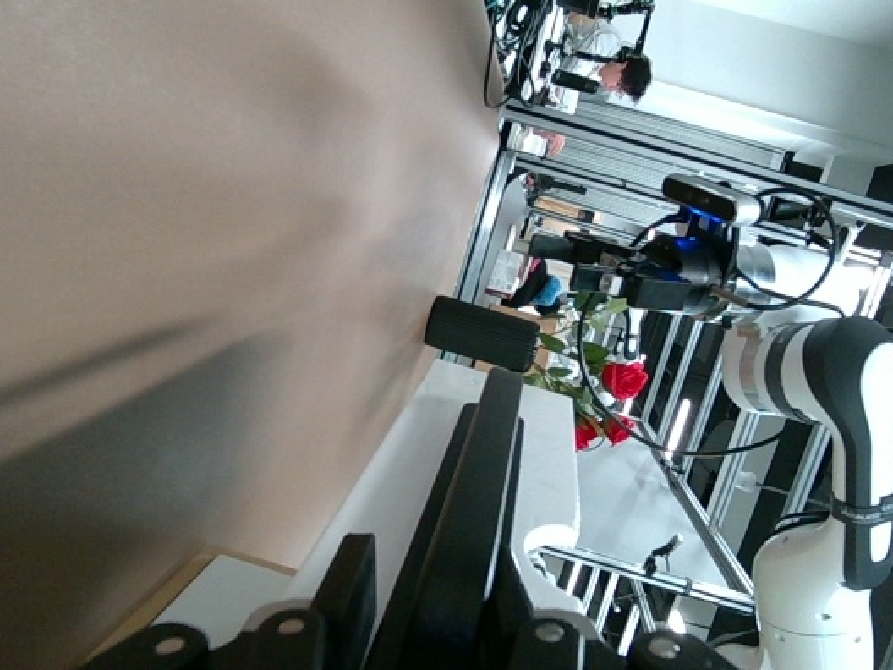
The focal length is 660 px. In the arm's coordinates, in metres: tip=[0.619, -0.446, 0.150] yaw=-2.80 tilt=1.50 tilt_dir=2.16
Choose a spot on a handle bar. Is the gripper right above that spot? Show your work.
Handle bar: at (471, 521)
Where the gripper would land: (398, 563)
Gap right in the picture ≈ 0.016 m
Gap up in the picture ≈ 0.016 m
Picture right, in the arm's axes = (cos(yaw), sin(yaw)) = (cos(-2.80), sin(-2.80)) = (-0.942, -0.335)
Picture up, in the arm's axes = (-sin(yaw), cos(yaw)) = (0.335, -0.942)
Move = gap right × picture right + gap up × picture up = 0.016 × (-0.942, -0.335) + 0.016 × (0.335, -0.942) = (-0.010, -0.020) m
Target = tip + move = (0.619, -0.446) + (-0.010, -0.020) = (0.609, -0.466) m
Length of the move = √((-0.010)² + (-0.020)²) = 0.022 m
Lined up (within 0.02 m)? 0.022 ≥ 0.02, so no
